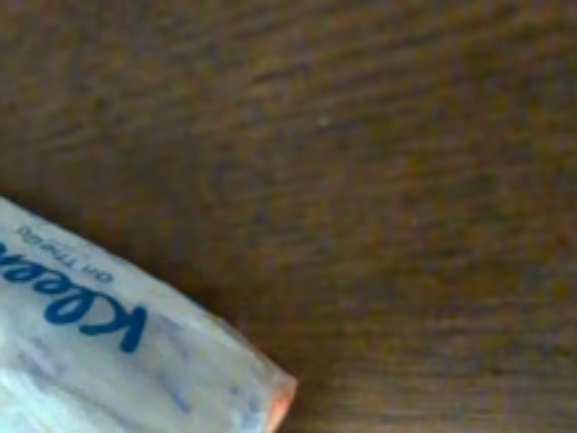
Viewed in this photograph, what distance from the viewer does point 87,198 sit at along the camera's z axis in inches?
3.25

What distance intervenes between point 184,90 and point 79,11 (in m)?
0.012

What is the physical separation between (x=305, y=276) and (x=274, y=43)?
2.0 centimetres

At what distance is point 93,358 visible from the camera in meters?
0.072

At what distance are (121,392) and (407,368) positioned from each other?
24 millimetres

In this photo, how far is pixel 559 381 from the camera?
0.229ft

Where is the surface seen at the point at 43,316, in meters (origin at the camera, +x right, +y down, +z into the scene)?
(-0.022, 0.009, 0.074)

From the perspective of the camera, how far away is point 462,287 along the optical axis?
2.73 inches

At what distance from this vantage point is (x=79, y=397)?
6.9cm

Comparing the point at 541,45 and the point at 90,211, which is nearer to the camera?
the point at 541,45

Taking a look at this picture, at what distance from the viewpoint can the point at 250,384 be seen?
76 millimetres

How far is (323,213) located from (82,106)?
2.4 centimetres

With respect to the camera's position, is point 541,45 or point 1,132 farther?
point 1,132

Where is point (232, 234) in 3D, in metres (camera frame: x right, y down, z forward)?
(-0.005, 0.002, 0.077)

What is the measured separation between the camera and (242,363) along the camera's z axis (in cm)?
7.8

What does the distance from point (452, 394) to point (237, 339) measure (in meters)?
0.019

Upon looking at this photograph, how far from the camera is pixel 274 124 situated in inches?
2.74

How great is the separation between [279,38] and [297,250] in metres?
0.018

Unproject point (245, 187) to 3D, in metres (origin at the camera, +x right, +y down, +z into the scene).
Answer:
(-0.004, -0.002, 0.074)

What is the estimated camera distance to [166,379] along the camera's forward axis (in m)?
0.073
